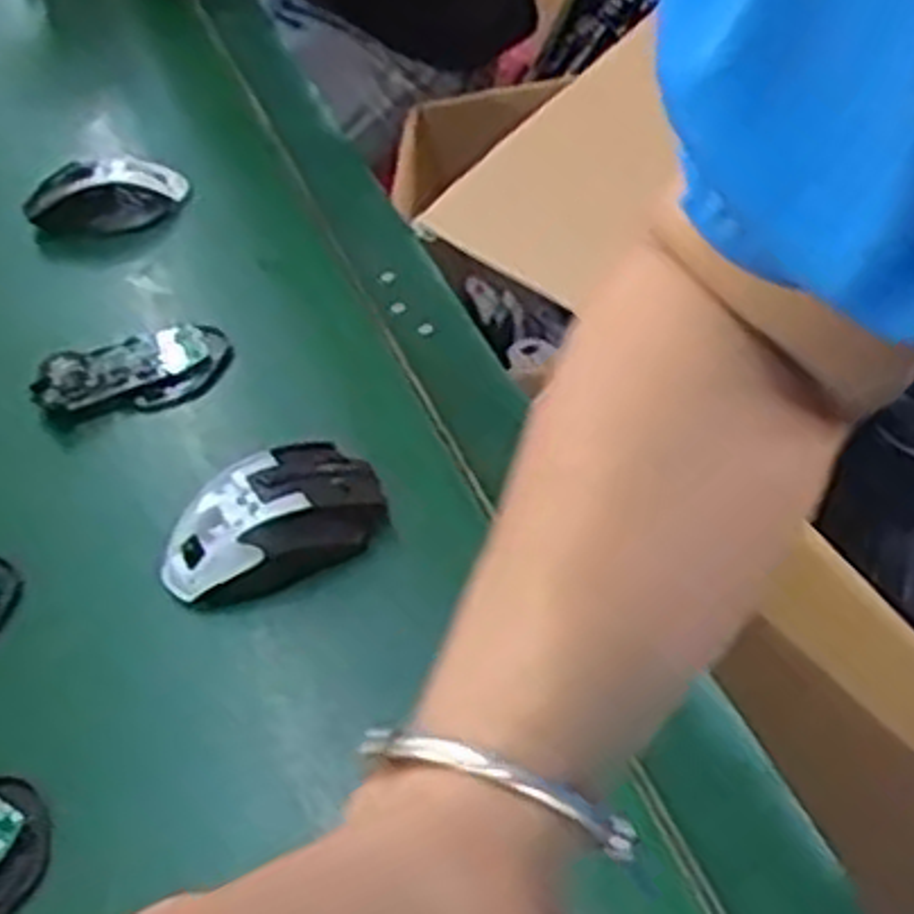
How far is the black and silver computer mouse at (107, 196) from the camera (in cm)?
101.5
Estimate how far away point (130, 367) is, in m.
0.821
